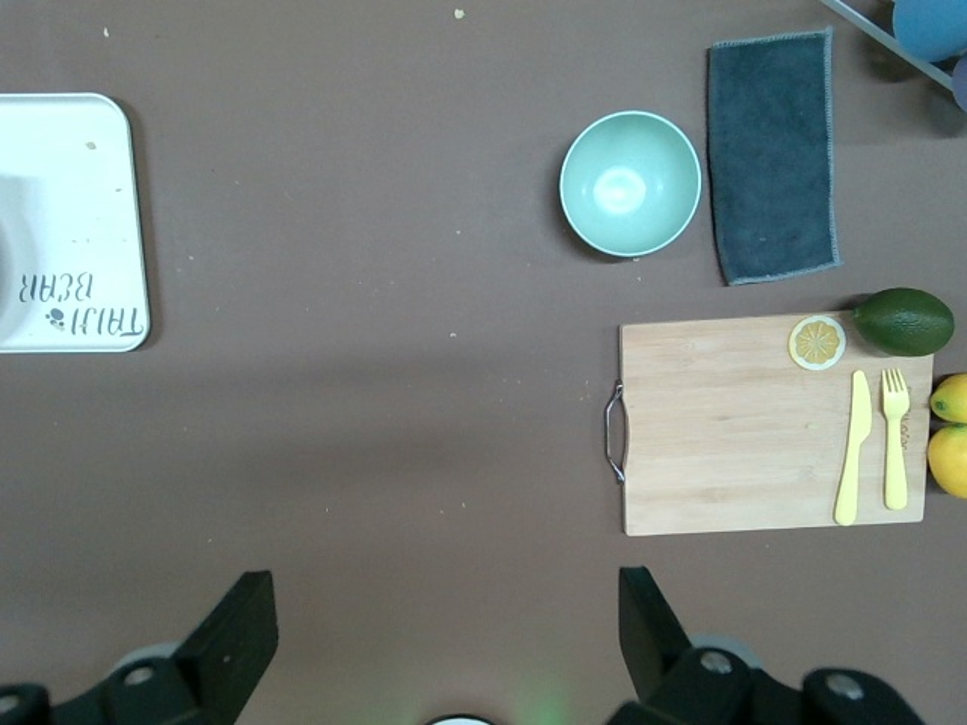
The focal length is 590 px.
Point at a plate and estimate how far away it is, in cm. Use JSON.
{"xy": [71, 256], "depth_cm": 62.4}
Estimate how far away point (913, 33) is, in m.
0.55
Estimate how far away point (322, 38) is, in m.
0.58
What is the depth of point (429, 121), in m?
0.59
